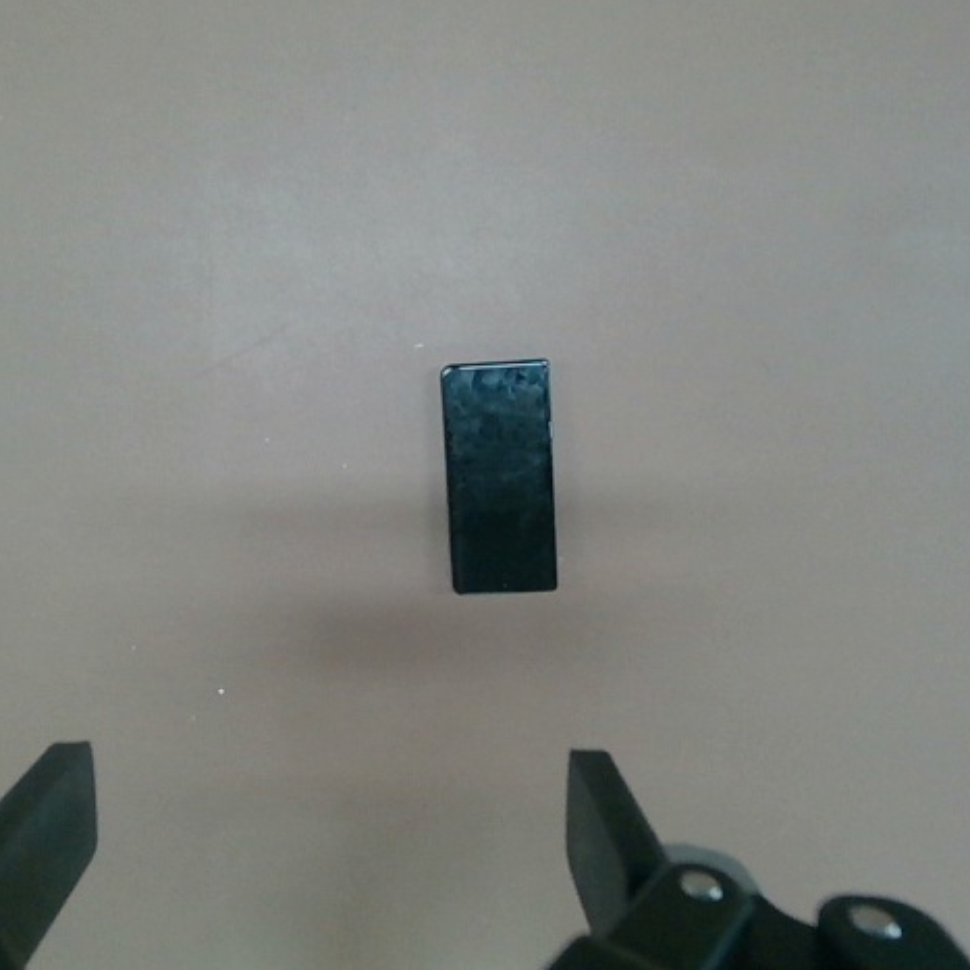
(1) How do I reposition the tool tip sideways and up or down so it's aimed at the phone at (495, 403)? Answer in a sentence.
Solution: Adjust 83 millimeters to the right and 63 millimeters up.
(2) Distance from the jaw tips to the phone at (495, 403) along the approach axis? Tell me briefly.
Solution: Estimated 377 millimeters.
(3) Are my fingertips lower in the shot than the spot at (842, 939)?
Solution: No.
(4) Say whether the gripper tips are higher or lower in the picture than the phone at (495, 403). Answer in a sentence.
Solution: The gripper tips are lower in the picture.
